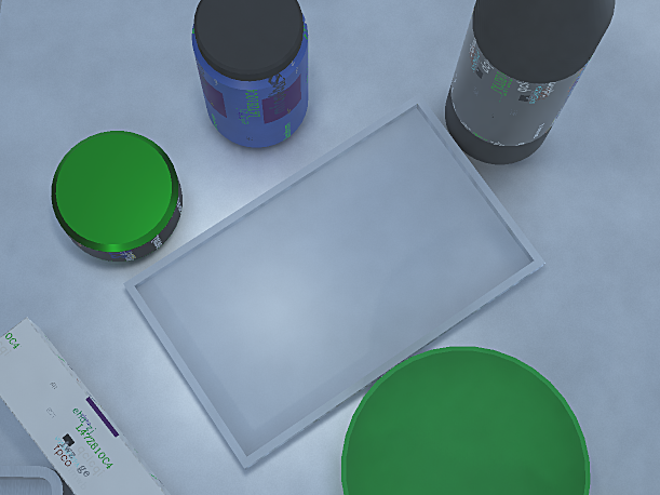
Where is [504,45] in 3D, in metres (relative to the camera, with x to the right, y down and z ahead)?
(0.098, -0.113, 0.672)

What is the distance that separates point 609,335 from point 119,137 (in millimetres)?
358

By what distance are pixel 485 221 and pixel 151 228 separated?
9.01 inches

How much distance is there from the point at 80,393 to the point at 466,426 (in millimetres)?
252

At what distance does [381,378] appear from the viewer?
2.503 feet

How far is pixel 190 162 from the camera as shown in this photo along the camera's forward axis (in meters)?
0.843

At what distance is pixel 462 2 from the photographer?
2.878ft

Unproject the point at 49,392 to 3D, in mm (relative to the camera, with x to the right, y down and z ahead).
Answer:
(-177, 92, 761)

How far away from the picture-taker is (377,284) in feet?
2.691

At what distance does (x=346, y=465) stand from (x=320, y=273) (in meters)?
0.139

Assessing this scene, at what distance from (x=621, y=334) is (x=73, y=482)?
0.374 m

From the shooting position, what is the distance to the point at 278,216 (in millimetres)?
831

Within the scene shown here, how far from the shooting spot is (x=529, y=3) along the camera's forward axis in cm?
64.2

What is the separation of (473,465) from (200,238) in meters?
0.237

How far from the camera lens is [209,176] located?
841mm

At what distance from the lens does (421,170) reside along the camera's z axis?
84.1 centimetres

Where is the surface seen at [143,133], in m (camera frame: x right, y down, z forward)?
(-0.132, -0.080, 0.848)

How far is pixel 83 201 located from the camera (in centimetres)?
79.8
